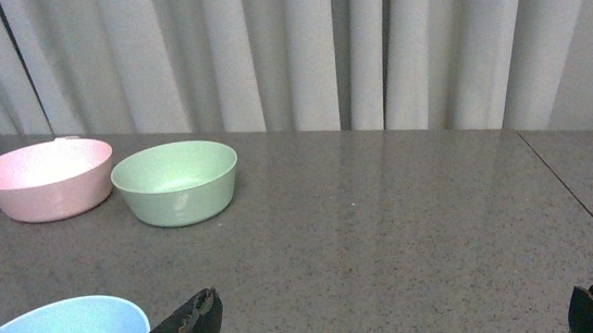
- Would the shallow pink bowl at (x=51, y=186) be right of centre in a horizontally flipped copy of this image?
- Yes
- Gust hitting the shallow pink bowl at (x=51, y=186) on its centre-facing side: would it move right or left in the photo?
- Left
